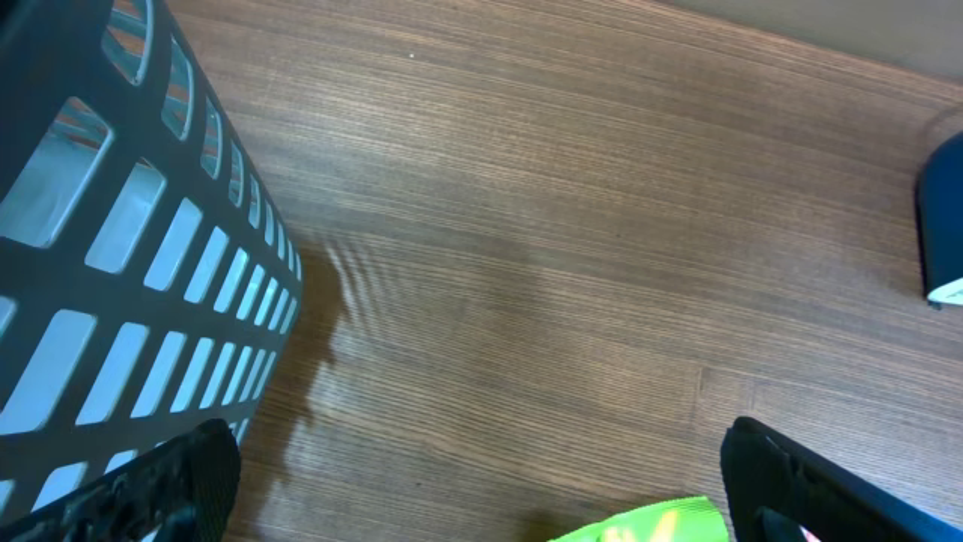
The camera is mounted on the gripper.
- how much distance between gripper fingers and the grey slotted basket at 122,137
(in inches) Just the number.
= 4.0
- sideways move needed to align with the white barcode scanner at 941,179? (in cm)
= 32.3 to the right
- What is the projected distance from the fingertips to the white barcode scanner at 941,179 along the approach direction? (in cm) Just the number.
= 26.4
